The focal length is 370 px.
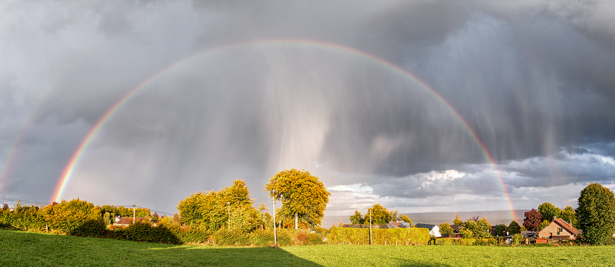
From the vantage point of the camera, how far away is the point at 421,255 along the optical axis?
4183cm

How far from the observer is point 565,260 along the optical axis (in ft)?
113

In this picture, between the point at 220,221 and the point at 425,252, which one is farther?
the point at 220,221

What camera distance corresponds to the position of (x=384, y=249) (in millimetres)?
52124

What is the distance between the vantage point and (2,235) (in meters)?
34.1

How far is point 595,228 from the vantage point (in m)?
66.1

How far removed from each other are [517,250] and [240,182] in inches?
2085

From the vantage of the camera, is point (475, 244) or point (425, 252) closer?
point (425, 252)

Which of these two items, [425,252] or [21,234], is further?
[425,252]

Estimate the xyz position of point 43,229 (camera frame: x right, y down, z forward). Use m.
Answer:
(-36.41, 13.37, 52.43)

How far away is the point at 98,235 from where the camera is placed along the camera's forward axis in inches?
2104

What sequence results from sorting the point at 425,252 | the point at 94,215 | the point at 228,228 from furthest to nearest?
the point at 228,228
the point at 94,215
the point at 425,252

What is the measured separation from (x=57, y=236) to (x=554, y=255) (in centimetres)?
5670

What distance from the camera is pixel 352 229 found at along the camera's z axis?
76124 mm

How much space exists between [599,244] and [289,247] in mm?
56081

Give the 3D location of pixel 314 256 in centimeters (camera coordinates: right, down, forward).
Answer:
(75, 1264, 3779)

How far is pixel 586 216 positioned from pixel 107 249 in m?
79.2

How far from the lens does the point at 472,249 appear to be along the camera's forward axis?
2093 inches

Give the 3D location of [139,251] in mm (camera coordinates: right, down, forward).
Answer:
(-16750, 11824, 37490)

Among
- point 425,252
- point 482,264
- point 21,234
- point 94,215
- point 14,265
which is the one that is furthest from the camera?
point 94,215

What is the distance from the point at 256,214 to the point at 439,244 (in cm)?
3616

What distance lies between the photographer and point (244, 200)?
79.0 metres

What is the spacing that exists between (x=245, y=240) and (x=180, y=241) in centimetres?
1036
